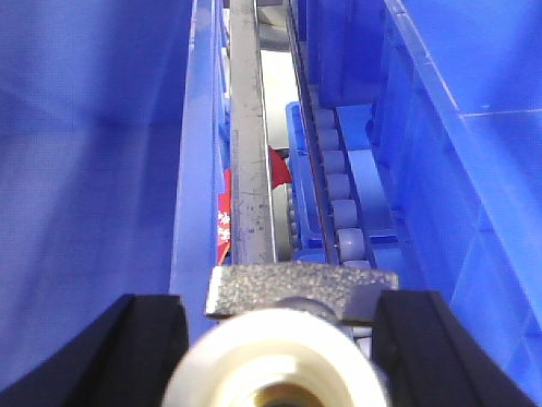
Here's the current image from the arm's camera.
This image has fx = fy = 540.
From the camera's point of view, is the valve at column 281, row 394 or the surface at column 373, row 261 farther away? Reply in plain English.
Of the two, the surface at column 373, row 261 and the valve at column 281, row 394, the farther is the surface at column 373, row 261.
From the camera's point of view, is the grey flat handle at column 300, row 290 or the surface at column 384, row 140 farther away? Reply in plain English.
Of the two, the surface at column 384, row 140 and the grey flat handle at column 300, row 290, the farther is the surface at column 384, row 140.
From the camera's point of view, is the steel rail at column 249, row 155 or the surface at column 277, row 290 farther away? Reply in plain English.
Of the two, the surface at column 277, row 290 and the steel rail at column 249, row 155, the farther is the steel rail at column 249, row 155.
From the camera's point of view, is the surface at column 382, row 99 or the surface at column 96, row 303 farther away? Reply in plain English.
Of the two, the surface at column 96, row 303 and the surface at column 382, row 99, the farther is the surface at column 382, row 99.
Camera-to-surface at column 159, row 78 range? Reply in plain English.
In camera coordinates, the surface at column 159, row 78 has a depth of 51.9 centimetres.
Estimate how far from the lens the surface at column 536, row 205 is. Reply in plain English.
In this image, the depth of the surface at column 536, row 205 is roughly 48.7 centimetres.
what's the real distance the surface at column 384, row 140 to the steel rail at column 249, row 155
Reply in plain English.
The estimated distance from the steel rail at column 249, row 155 to the surface at column 384, row 140 is 12.6 centimetres.
Distance between the grey flat handle at column 300, row 290 and the valve at column 281, row 394 please
Reply in plain English.
The estimated distance from the valve at column 281, row 394 to the grey flat handle at column 300, row 290 is 2.7 centimetres.
